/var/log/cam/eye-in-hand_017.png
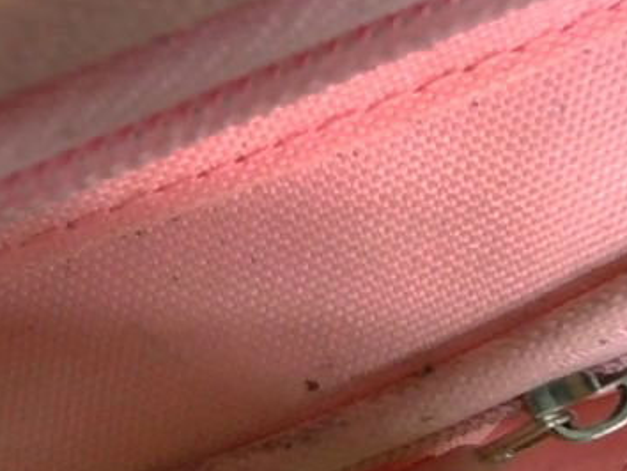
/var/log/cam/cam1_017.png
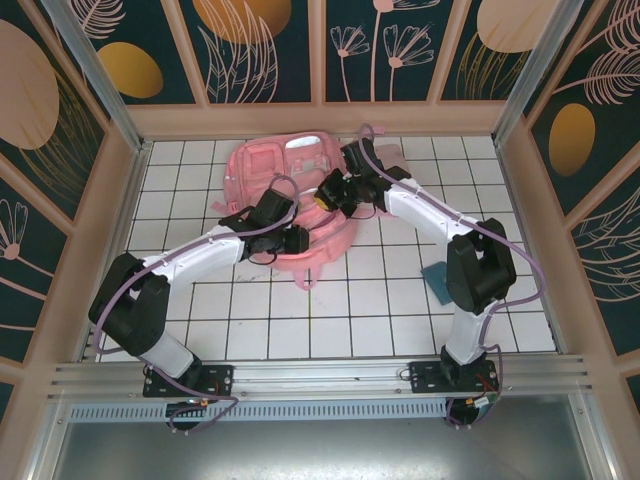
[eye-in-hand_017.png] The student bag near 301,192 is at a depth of 5.7cm.
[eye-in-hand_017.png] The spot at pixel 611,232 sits 6.1cm from the camera.
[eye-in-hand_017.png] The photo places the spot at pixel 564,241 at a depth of 6.1cm.
